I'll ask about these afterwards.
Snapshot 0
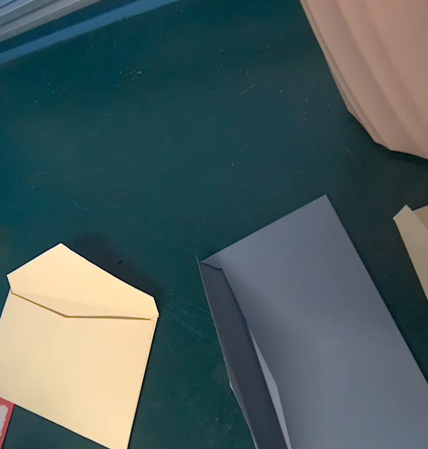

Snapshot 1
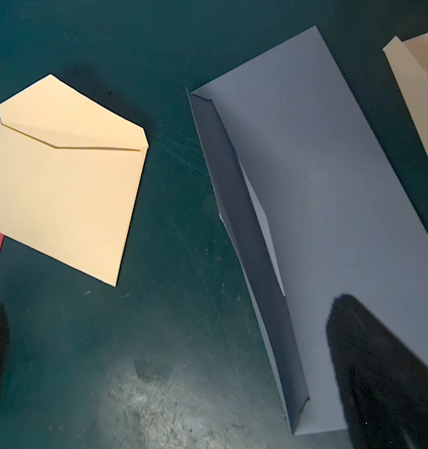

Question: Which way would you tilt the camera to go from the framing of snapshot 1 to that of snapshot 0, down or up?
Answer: up

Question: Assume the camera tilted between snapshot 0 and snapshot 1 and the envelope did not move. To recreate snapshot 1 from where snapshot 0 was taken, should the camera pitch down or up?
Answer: down

